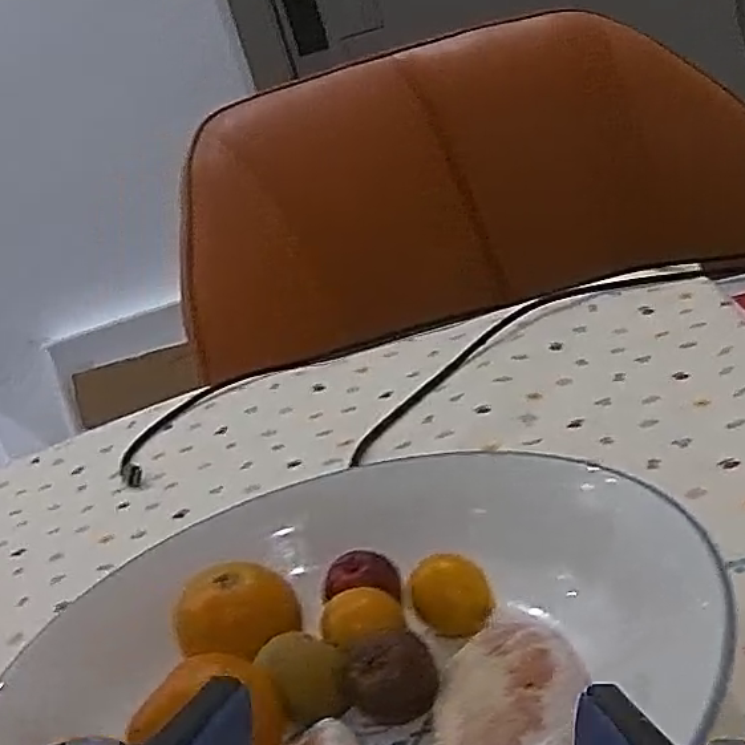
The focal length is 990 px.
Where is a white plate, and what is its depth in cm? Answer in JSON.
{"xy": [575, 542], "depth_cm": 28.2}
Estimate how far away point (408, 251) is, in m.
0.69
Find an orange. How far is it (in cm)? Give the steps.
Location: (229, 608)
Edges: (174, 610), (300, 610)
Size in the image = 300 − 174 = 126 px
Real size ≈ 3.8 cm
Depth = focal length × real size / size in the image = 990 × 3.8 / 126 = 29.9 cm
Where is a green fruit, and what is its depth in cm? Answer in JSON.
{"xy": [302, 663], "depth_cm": 26.2}
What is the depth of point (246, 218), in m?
0.64
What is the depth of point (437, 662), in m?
0.28
